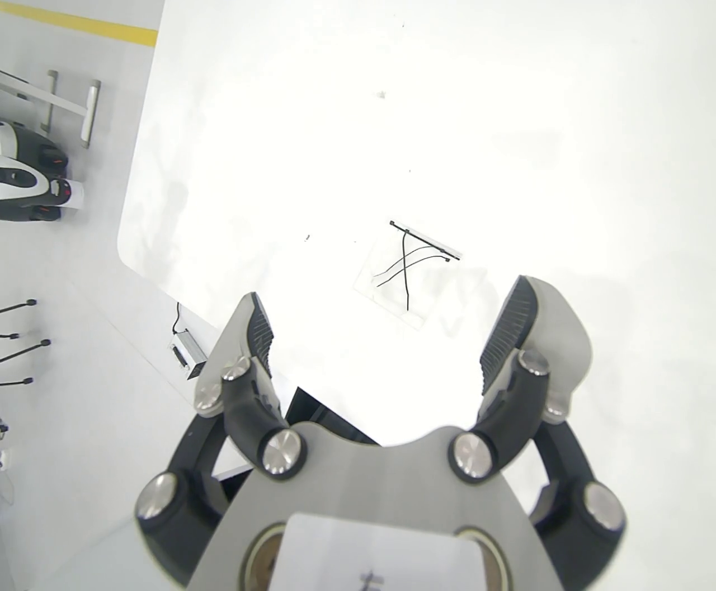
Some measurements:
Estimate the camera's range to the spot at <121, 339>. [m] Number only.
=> 1.761
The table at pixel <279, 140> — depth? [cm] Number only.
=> 37.4
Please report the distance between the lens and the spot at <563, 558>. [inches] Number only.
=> 2.1
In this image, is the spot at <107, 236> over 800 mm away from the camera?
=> Yes.
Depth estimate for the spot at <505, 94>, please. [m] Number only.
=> 0.260
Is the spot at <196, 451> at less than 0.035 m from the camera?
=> No.
